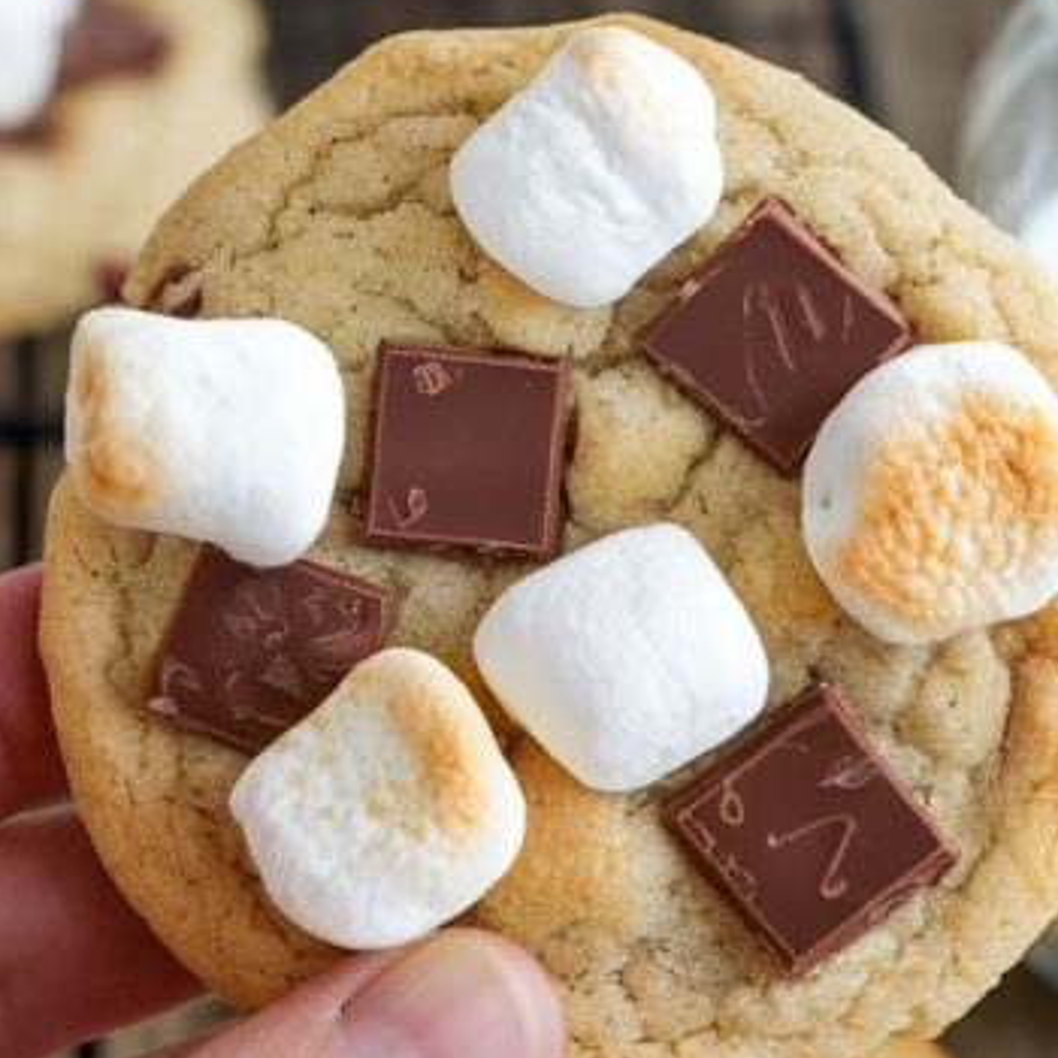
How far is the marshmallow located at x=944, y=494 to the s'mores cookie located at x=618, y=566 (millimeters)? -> around 26 millimetres
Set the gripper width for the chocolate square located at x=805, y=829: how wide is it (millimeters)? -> around 18 millimetres
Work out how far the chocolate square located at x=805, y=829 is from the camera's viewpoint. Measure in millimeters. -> around 431 millimetres
